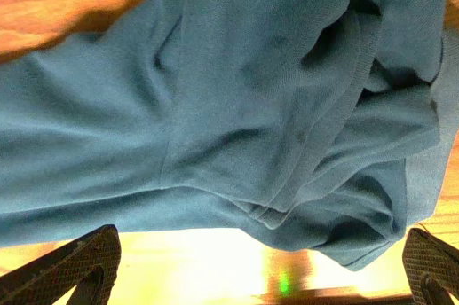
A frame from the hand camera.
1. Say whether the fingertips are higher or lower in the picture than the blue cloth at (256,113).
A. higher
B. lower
B
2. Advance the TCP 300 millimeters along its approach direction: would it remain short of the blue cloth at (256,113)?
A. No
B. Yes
A
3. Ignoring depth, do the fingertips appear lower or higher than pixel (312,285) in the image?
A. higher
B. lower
A
